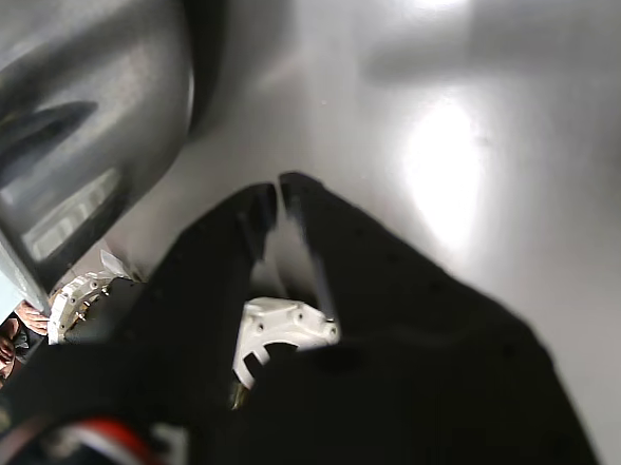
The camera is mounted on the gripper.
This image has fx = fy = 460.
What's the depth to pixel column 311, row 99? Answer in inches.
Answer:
5.9
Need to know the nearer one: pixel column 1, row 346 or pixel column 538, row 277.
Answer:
pixel column 538, row 277
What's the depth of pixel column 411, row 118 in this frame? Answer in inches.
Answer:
5.2
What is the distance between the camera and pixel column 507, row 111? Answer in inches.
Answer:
4.3
